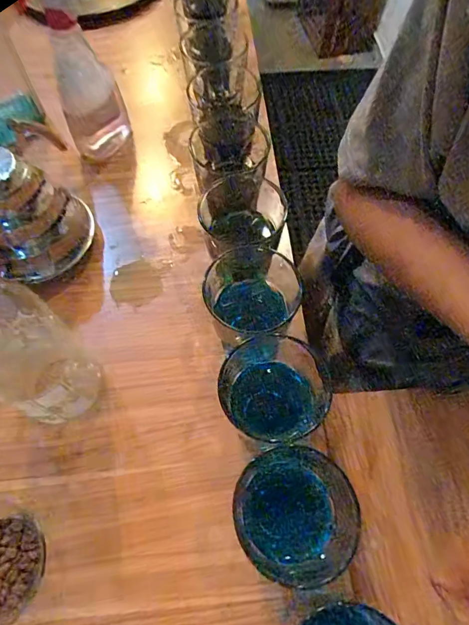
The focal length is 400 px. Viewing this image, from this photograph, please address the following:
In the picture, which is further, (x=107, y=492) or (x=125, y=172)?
(x=125, y=172)

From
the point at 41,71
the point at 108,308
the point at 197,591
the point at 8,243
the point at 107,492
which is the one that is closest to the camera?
the point at 197,591

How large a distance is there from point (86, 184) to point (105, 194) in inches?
1.47

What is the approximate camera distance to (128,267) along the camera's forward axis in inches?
20.29

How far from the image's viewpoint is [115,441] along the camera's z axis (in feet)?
1.38

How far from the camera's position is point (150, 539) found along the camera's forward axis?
0.38 meters

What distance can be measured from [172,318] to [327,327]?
8.31 inches

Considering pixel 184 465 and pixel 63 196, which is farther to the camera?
pixel 63 196

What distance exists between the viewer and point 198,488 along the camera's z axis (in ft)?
1.31

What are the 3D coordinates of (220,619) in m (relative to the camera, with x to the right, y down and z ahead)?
(-0.013, 0.272, 0.354)

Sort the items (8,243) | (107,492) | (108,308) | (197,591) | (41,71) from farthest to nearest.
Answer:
(41,71) > (108,308) > (8,243) > (107,492) > (197,591)

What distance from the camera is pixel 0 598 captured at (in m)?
0.35

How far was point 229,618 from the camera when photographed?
0.35 m

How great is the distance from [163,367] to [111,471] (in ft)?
0.39

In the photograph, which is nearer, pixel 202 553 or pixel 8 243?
pixel 202 553

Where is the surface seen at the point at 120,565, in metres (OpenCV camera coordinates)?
(-0.106, 0.236, 0.373)

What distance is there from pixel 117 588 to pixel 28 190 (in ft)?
1.37

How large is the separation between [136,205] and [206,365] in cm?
25.8

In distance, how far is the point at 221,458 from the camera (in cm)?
41.2

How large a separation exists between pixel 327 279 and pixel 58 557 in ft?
1.42

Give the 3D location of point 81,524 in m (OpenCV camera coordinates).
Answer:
(-0.148, 0.206, 0.388)

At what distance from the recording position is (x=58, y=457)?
0.41 m

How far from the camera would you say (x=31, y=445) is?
16.54 inches
